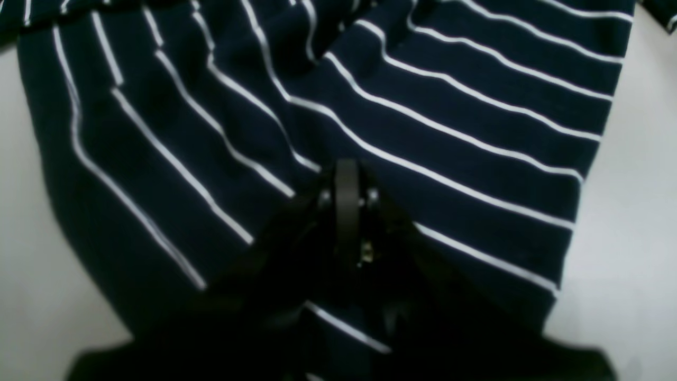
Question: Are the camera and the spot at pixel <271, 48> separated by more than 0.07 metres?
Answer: yes

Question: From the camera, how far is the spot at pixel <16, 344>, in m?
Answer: 0.127 metres

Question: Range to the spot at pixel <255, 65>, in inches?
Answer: 6.1 inches

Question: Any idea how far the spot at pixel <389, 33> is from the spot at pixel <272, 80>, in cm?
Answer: 7.5 centimetres

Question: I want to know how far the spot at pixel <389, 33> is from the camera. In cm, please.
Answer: 17.0 centimetres

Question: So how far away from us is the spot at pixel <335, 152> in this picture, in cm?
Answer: 14.3 centimetres

